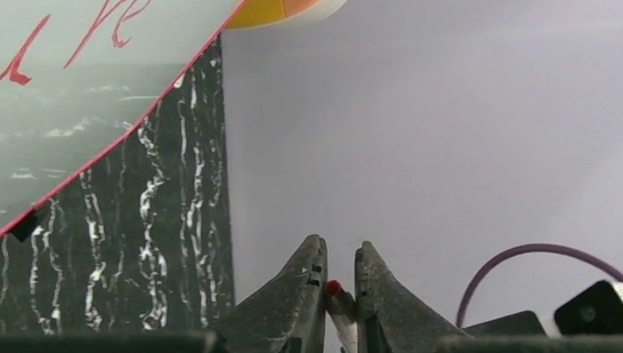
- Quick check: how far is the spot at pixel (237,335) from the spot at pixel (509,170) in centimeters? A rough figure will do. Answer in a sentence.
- Measured point to point, the spot at pixel (237,335) and the spot at pixel (509,170) are 71cm apart.
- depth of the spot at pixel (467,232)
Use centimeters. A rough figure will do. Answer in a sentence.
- The spot at pixel (467,232) is at a depth of 73cm.
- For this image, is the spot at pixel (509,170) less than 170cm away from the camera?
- yes
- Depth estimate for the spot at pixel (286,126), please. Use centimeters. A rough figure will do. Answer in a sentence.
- The camera sees the spot at pixel (286,126) at a depth of 79cm.
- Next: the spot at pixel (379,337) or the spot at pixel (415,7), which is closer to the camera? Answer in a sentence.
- Between the spot at pixel (379,337) and the spot at pixel (415,7), the one closer to the camera is the spot at pixel (379,337).
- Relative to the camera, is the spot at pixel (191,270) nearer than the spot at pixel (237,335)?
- no
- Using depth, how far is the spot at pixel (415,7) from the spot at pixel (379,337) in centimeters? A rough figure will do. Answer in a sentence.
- The distance of the spot at pixel (415,7) from the spot at pixel (379,337) is about 76cm.
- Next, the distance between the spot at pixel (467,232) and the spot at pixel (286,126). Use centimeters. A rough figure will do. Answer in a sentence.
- A string stretched from the spot at pixel (467,232) to the spot at pixel (286,126) would measure 32cm.
